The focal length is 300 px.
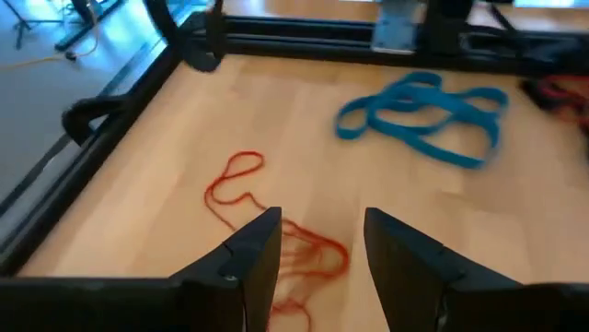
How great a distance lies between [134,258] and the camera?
0.266 meters

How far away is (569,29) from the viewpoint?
36.5 centimetres

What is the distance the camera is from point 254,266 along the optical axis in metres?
0.066

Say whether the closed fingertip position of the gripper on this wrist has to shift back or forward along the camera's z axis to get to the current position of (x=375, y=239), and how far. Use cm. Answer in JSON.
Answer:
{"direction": "back", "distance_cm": 1.8}

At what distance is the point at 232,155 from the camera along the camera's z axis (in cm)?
32.8

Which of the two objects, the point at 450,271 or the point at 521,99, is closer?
the point at 450,271

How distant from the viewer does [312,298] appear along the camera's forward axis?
235 mm

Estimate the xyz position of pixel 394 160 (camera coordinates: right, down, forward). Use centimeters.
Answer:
(10.0, -0.9, 30.7)

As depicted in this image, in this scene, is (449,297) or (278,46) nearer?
(449,297)

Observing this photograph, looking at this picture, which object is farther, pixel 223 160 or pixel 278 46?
pixel 278 46

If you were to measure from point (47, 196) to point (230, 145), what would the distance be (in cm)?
18.7

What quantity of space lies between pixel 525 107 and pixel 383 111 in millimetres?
160

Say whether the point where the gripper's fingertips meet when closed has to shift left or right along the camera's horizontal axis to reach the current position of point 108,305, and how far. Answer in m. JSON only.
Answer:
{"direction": "left", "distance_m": 0.033}

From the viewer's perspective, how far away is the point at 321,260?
0.252 m

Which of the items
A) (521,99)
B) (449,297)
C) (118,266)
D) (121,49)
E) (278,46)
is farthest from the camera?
(121,49)

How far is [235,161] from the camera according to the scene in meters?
0.322

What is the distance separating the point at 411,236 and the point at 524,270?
222 mm

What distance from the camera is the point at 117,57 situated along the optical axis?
6.740 ft

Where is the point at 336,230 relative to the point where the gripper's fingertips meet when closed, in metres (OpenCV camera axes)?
(0.025, 0.036, 0.158)

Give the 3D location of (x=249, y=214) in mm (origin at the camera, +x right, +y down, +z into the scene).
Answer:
(-45, 43, 283)

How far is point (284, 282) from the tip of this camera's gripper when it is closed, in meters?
0.155

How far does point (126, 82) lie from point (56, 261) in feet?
0.760

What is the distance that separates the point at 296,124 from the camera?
0.346m

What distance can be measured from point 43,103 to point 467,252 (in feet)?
7.770

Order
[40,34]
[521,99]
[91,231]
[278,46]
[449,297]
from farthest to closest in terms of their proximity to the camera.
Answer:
[40,34] > [278,46] > [521,99] > [91,231] > [449,297]

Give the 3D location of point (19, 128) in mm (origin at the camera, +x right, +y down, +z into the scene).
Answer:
(-1601, -232, 1701)

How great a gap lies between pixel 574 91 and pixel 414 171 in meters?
0.200
